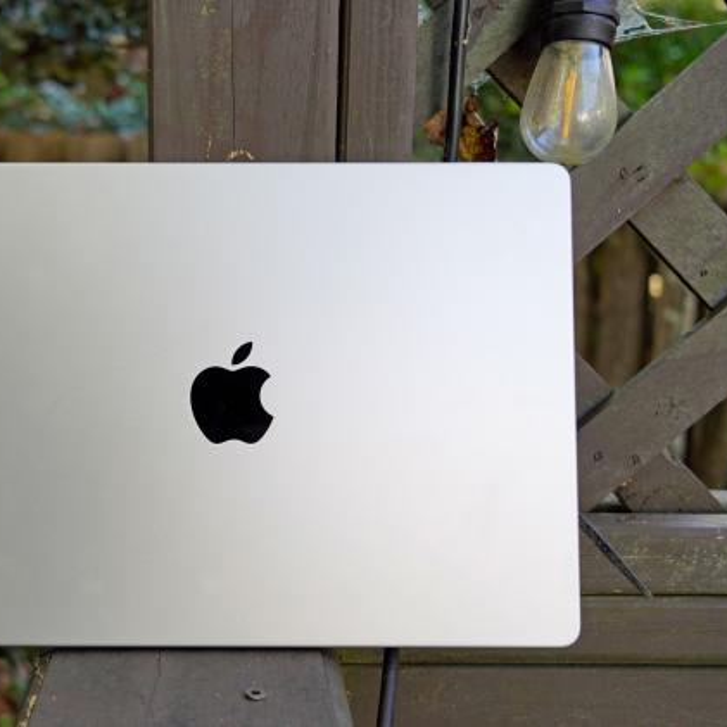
Edge to edge, the edison bulb at pixel (x=570, y=102) spans 0.047 m.
The edison bulb at pixel (x=570, y=102) and the wooden plank at pixel (x=669, y=211) sit about 0.140 m from each other.
